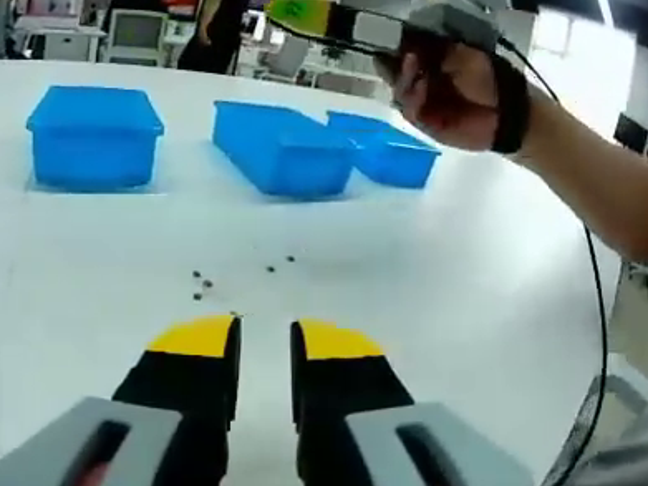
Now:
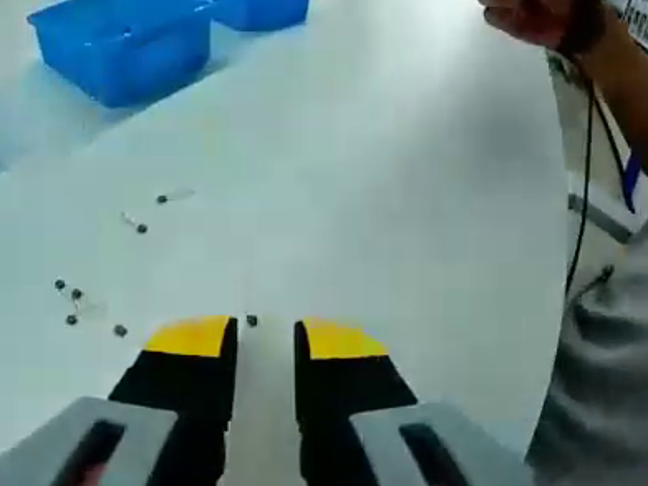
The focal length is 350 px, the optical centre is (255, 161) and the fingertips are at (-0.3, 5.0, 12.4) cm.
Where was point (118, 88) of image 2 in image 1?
[272, 180]
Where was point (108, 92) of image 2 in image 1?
[264, 179]
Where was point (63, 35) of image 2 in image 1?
[237, 126]
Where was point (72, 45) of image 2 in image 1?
[243, 136]
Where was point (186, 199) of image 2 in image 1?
[307, 268]
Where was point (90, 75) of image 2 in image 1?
[253, 161]
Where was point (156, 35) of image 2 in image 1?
[310, 154]
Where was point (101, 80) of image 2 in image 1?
[261, 168]
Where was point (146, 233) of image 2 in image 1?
[274, 273]
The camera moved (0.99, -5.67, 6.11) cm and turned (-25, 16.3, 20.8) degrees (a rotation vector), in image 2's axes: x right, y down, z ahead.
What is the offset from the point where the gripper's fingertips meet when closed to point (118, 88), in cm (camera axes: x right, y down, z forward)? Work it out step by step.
In image 1: (272, 180)
Lens distortion: too large to triangulate
Estimated depth ≈ 23.9 cm
Right of the camera ≈ -10.1 cm
Down from the camera ≈ -5.3 cm
Offset = (right, down, depth) − fingertips = (-10.1, -5.3, 23.9) − (-0.3, 5.0, 12.4) = (-9.8, -10.3, 11.5) cm
If I closed now, would that point be between the fingertips? no
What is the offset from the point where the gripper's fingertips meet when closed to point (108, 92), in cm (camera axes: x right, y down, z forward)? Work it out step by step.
In image 1: (264, 179)
Lens distortion: too large to triangulate
Estimated depth ≈ 23.7 cm
Right of the camera ≈ -10.8 cm
Down from the camera ≈ -5.1 cm
Offset = (right, down, depth) − fingertips = (-10.8, -5.1, 23.7) − (-0.3, 5.0, 12.4) = (-10.5, -10.1, 11.3) cm
If I closed now, would that point be between the fingertips? no
